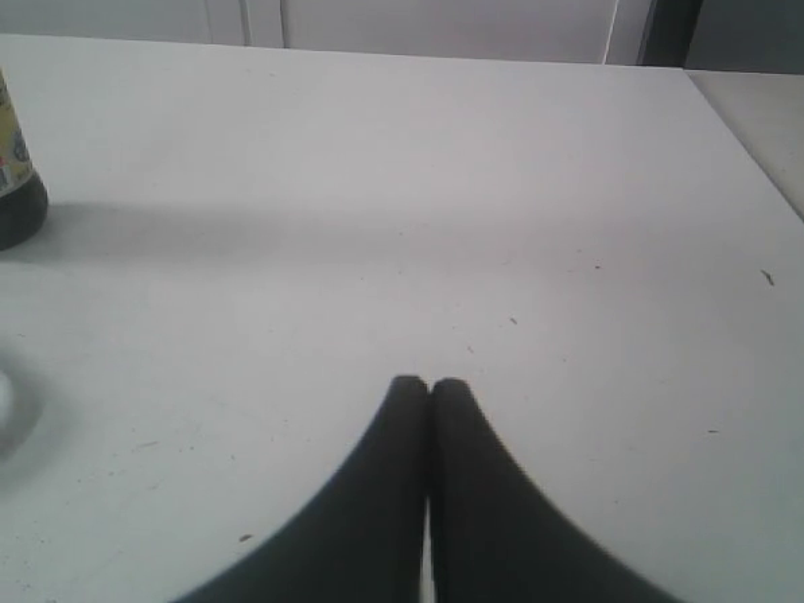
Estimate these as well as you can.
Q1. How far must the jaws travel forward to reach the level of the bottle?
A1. 0.274 m

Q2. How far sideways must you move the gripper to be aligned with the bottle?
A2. left 0.230 m

